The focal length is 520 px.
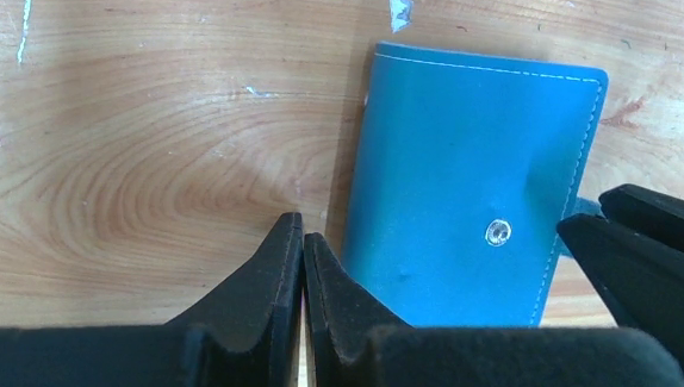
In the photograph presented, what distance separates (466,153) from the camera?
5.93 inches

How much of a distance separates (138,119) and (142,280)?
0.145ft

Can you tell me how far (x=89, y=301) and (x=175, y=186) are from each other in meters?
0.04

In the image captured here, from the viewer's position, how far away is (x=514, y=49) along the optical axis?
0.17 meters

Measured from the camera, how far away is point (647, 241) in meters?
0.13

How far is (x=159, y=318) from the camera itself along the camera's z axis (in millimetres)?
142

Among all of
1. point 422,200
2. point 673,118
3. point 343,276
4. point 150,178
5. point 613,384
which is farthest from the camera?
point 673,118

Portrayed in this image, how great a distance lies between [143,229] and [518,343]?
114mm

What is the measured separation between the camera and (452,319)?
171mm

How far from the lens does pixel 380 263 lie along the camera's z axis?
15.3 cm

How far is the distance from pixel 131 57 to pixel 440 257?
10.4cm

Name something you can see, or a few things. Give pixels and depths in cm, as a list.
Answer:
- card holder (467, 161): 15.2 cm

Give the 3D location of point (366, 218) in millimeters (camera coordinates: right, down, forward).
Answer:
(7, 7, 151)

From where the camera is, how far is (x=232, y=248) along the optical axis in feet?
0.48

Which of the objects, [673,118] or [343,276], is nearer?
[343,276]

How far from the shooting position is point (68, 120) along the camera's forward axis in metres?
0.11

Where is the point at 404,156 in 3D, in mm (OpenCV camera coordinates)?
(17, -10, 145)

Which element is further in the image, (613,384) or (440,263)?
(440,263)
